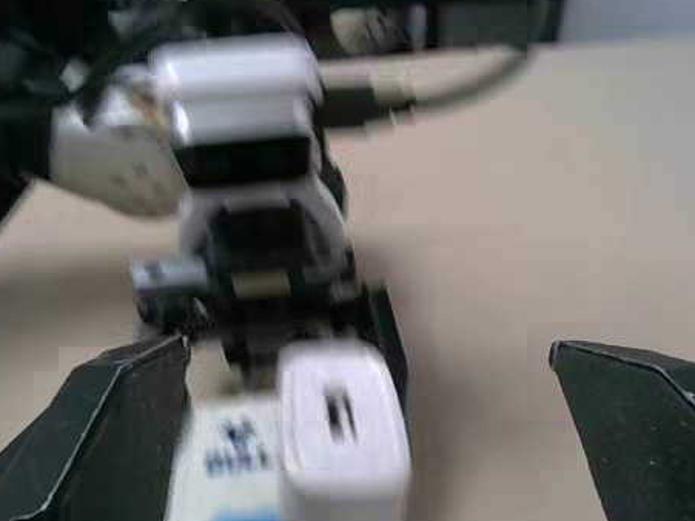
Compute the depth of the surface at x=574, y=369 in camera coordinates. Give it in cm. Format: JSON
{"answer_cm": 10}

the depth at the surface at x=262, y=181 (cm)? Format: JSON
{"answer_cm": 19}

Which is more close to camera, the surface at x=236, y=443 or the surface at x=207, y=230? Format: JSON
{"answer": "surface at x=236, y=443"}

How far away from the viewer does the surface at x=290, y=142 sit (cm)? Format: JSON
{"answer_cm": 17}

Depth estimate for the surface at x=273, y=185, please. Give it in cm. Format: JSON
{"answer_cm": 19}

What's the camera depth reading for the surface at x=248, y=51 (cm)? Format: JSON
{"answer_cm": 17}

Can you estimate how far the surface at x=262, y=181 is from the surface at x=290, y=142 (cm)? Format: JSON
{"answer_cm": 2}

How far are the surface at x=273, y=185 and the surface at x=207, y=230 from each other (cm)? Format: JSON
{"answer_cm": 3}

